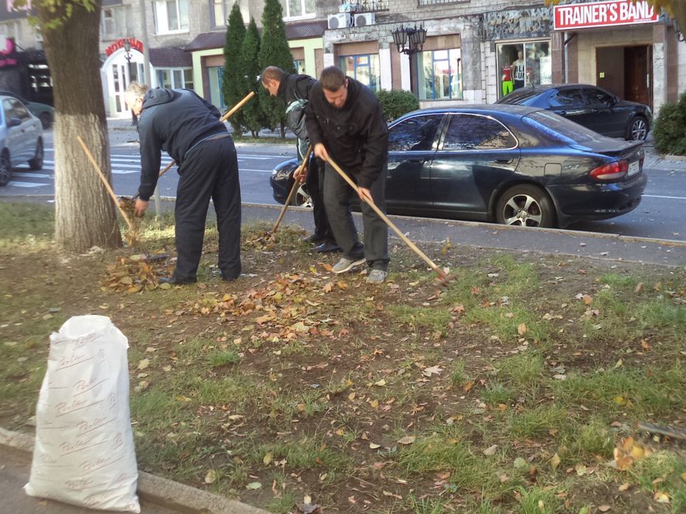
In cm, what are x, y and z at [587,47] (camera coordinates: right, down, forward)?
(816, -701, 2797)

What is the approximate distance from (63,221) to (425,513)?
20.9 feet

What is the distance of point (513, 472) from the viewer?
4.01 m

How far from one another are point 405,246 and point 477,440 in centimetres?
465

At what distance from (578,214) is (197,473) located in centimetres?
643

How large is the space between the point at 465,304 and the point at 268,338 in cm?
159

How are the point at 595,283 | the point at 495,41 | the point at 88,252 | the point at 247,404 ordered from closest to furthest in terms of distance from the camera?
the point at 247,404
the point at 595,283
the point at 88,252
the point at 495,41

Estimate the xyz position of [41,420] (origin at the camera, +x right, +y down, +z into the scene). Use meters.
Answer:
(-1.35, 0.73, 3.88)

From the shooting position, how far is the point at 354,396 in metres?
5.10

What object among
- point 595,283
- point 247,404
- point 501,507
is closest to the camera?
point 501,507

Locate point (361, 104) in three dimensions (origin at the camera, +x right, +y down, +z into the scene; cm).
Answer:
(16, -132, 736)

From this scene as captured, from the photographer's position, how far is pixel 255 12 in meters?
40.2

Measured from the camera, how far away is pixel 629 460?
395 centimetres

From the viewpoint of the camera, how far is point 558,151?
31.3ft

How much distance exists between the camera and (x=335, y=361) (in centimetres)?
569

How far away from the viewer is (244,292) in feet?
24.2

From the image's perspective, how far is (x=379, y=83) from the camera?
33.7 metres

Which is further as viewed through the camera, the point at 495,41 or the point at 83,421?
the point at 495,41

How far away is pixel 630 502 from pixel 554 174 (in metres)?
6.26

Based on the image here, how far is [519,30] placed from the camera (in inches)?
1145

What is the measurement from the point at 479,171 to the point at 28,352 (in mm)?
5674

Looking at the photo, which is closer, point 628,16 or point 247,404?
point 247,404

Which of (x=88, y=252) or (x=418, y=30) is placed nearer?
(x=88, y=252)
